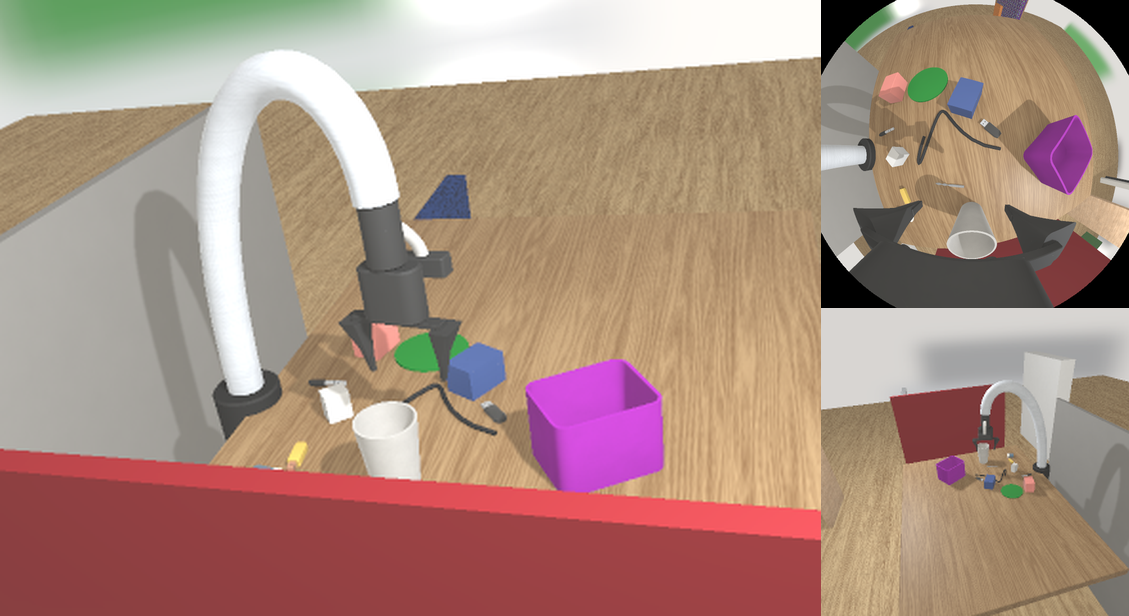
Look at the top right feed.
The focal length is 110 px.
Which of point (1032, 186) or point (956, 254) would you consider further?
point (1032, 186)

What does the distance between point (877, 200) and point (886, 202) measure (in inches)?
12.82

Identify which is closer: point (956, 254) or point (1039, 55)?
point (956, 254)

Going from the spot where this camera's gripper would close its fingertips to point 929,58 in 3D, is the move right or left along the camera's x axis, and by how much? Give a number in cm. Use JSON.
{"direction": "left", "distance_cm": 11.3}

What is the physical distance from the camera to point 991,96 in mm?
204

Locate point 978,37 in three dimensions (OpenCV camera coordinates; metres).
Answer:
(0.013, -0.371, 0.197)

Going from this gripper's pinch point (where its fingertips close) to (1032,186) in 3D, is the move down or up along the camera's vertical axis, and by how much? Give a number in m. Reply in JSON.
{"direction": "down", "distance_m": 0.020}

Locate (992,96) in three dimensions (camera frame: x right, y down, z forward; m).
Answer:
(0.038, -0.123, 0.204)

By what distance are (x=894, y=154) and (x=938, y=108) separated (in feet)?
0.416

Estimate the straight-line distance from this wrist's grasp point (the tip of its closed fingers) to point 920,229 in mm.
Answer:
221

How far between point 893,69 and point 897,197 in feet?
1.223

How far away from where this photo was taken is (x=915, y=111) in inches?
7.82

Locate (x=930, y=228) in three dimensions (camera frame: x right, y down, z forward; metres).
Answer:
(-0.110, 0.185, 0.206)

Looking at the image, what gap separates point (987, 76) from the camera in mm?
202

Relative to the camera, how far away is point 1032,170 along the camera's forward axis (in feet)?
0.684

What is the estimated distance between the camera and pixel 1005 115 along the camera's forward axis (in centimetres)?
20.5

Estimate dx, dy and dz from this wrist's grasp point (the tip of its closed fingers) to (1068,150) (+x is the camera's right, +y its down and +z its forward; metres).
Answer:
(0.253, -0.064, 0.105)

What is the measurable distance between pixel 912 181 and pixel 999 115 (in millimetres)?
233

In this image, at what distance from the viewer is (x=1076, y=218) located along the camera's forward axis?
75.5cm

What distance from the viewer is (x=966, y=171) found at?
0.206 meters

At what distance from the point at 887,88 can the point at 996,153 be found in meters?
0.273

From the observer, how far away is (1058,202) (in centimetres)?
21.6

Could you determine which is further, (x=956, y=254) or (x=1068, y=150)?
(x=1068, y=150)

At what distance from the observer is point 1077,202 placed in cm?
22.1

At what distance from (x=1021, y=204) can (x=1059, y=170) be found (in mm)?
118
